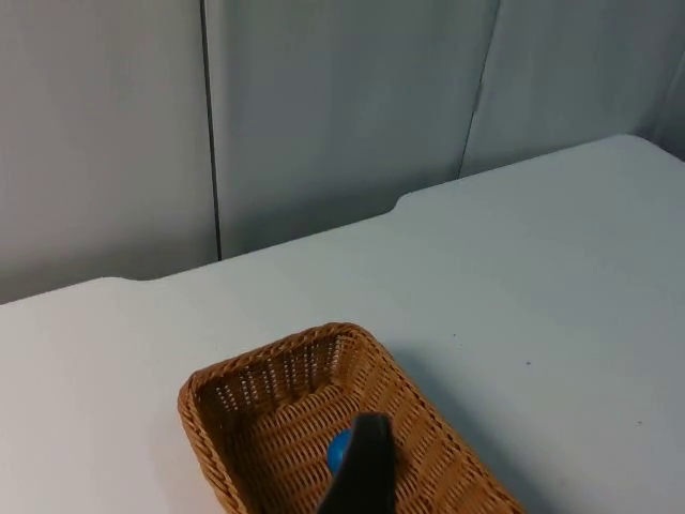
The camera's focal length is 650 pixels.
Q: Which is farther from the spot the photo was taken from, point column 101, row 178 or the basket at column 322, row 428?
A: point column 101, row 178
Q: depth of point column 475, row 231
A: 896 millimeters
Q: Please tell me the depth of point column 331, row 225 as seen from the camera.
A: 950 millimeters
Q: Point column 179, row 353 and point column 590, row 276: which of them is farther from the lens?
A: point column 590, row 276
